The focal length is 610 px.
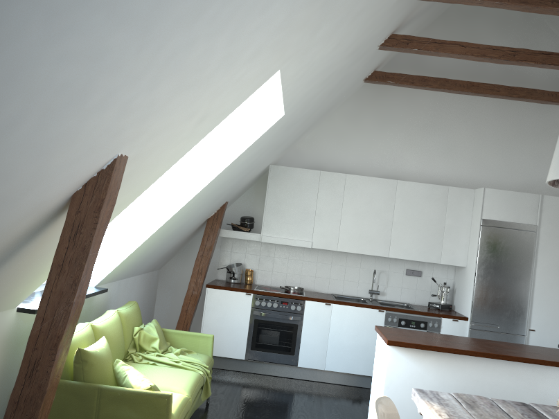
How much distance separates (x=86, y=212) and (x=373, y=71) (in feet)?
16.8

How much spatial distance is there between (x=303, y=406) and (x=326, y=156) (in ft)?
10.3

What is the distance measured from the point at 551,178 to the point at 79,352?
268 centimetres

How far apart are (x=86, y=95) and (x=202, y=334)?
3816 mm

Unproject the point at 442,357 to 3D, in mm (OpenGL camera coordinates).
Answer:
(1197, -1085, -4508)

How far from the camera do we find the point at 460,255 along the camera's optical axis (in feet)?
23.2

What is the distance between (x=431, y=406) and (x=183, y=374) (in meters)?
2.07

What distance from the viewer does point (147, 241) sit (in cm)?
528

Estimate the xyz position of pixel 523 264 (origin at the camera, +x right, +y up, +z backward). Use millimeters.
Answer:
(2677, -600, -6736)

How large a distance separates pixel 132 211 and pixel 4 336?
1.75 m

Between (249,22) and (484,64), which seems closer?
(249,22)

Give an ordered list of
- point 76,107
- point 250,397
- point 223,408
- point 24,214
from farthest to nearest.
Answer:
point 250,397
point 223,408
point 24,214
point 76,107

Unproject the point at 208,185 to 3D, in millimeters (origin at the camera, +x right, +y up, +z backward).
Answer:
(-604, 208, -5250)

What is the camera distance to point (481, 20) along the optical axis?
7.63 metres

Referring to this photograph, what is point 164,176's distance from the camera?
518 cm

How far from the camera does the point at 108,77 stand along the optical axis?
2050mm

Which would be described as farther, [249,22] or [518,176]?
[518,176]

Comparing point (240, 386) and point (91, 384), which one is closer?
point (91, 384)

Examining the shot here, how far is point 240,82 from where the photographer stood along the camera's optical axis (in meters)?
3.33

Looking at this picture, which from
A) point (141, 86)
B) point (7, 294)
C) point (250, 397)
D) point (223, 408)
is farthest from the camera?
point (250, 397)

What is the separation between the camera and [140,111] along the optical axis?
2547mm

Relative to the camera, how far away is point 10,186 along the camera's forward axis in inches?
86.3

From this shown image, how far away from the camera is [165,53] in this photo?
7.35 ft
